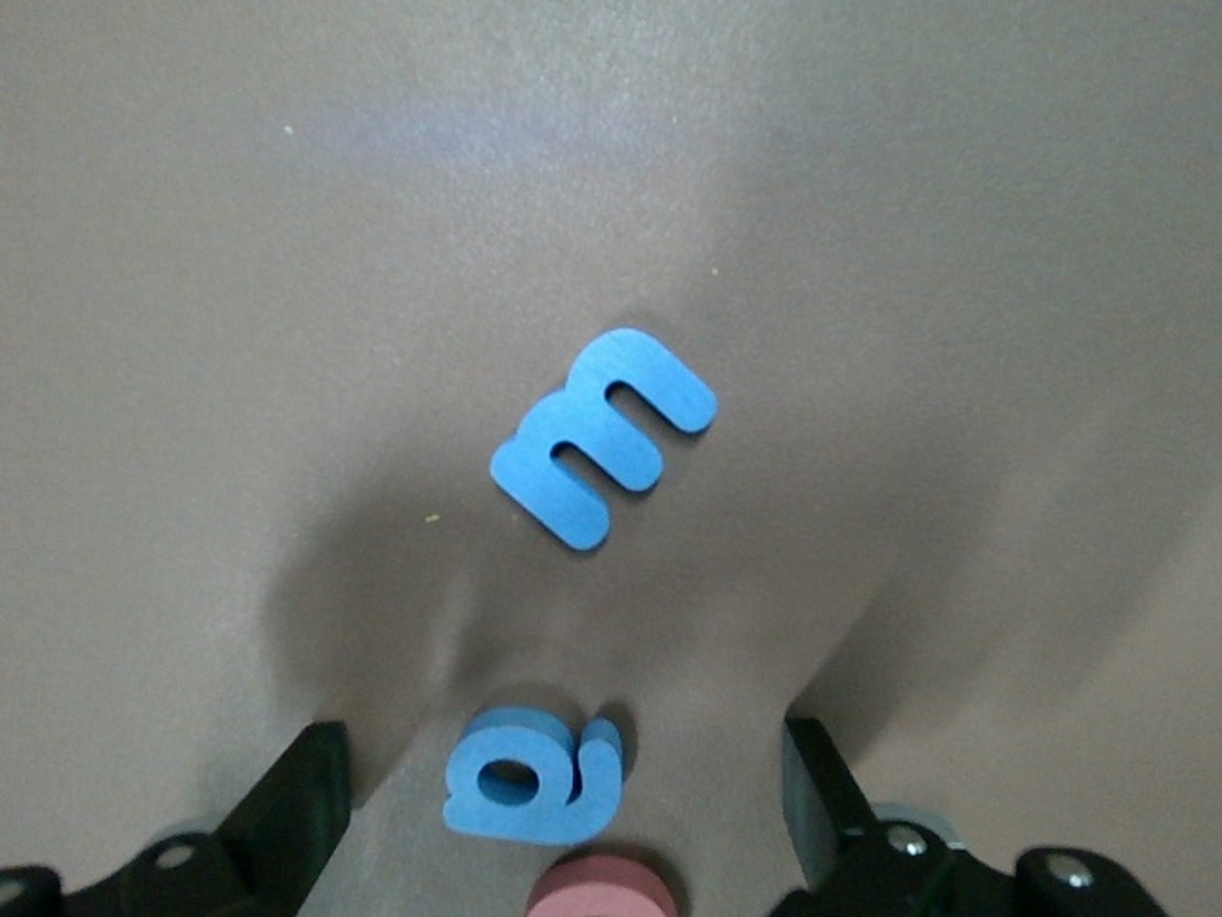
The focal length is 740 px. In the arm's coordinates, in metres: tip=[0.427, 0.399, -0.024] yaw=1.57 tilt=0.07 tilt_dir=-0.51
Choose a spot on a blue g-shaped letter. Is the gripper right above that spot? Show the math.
Blue g-shaped letter: at (537, 774)
Where the gripper would land: (566, 730)
Offset right in the picture ≈ -0.004 m
Offset up in the picture ≈ 0.001 m
Picture right, in the arm's axes = (cos(yaw), sin(yaw)) = (cos(1.57), sin(1.57)) = (0.001, 1.000)
Picture up, in the arm's axes = (-sin(yaw), cos(yaw)) = (-1.000, 0.001)
Move = offset right × picture right + offset up × picture up = -0.004 × (0.001, 1.000) + 0.001 × (-1.000, 0.001) = (-0.001, -0.004) m
Target = tip + move = (0.427, 0.399) + (-0.001, -0.004) = (0.426, 0.395) m
Distance to move = √((-0.001)² + (-0.004)²) = 0.004 m
Lined up (within 0.02 m)? 0.004 < 0.02, so yes
